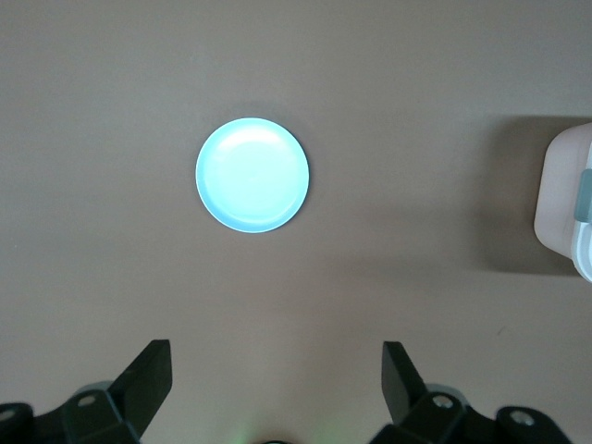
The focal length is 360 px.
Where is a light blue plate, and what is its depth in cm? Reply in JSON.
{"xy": [252, 170], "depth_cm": 59.2}
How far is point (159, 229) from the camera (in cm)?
62.6
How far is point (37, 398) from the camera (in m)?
0.704
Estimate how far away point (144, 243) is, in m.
0.632
